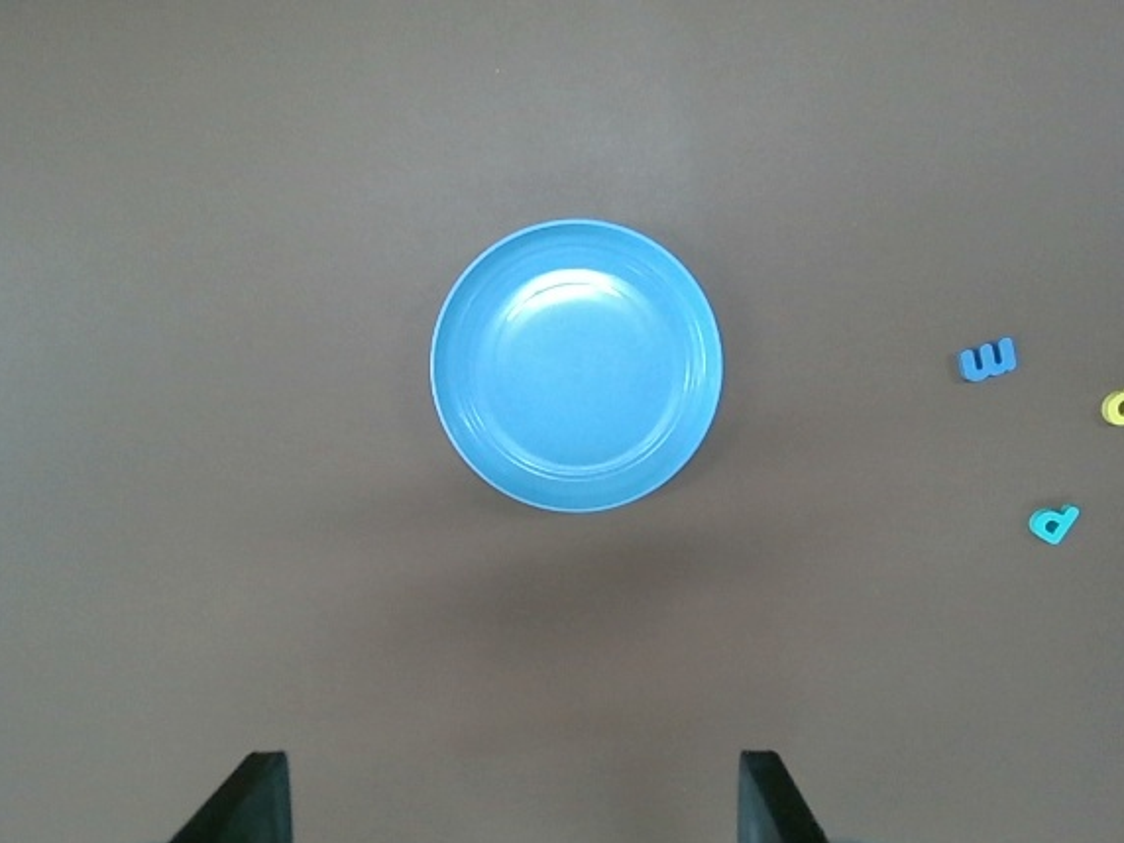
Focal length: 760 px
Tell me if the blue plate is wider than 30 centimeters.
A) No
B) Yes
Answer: A
